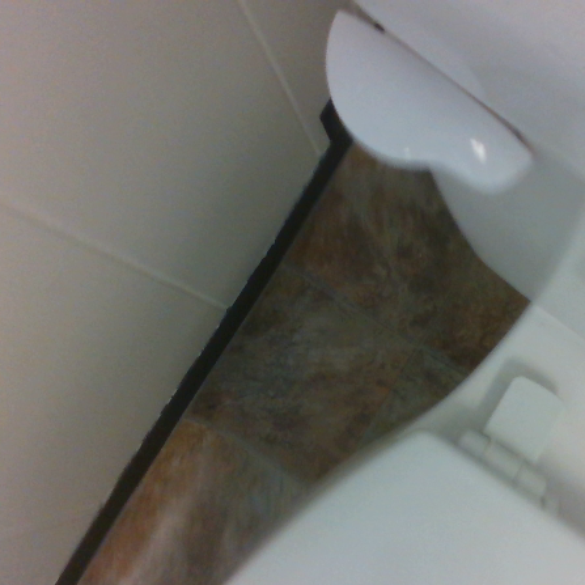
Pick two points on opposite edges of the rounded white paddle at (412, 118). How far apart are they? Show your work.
True size ≈ 3.2 cm
Edges: (382, 160), (444, 76)
Size in the image = √((444 − 382)² + (160 − 76)²) = 104 px
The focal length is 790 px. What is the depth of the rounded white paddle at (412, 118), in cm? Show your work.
Distance from the camera = focal length × true size ÷ size in the image = 790 × 3.2 ÷ 104 = 24.3 cm
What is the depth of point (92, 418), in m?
0.622
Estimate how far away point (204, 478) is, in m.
0.817
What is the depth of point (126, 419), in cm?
68.2
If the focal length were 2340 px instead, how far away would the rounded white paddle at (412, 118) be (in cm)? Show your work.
Distance from the camera = focal length × true size ÷ size in the image = 2340 × 3.2 ÷ 104 = 72.0 cm
